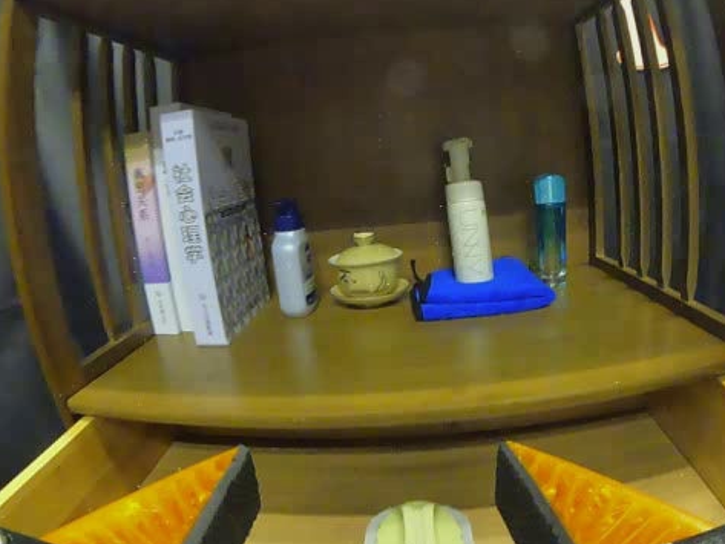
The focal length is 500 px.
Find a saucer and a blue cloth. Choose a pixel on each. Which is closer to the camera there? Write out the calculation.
Saucer: pixel (350, 301), depth ≈ 54.0 cm
Blue cloth: pixel (514, 293), depth ≈ 47.9 cm
Compare the depths: 47.9 < 54.0
Closer to the camera: blue cloth
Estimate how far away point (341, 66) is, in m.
0.61
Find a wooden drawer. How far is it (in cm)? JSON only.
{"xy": [692, 442], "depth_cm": 32.5}
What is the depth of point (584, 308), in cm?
45.4
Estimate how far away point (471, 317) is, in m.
0.47
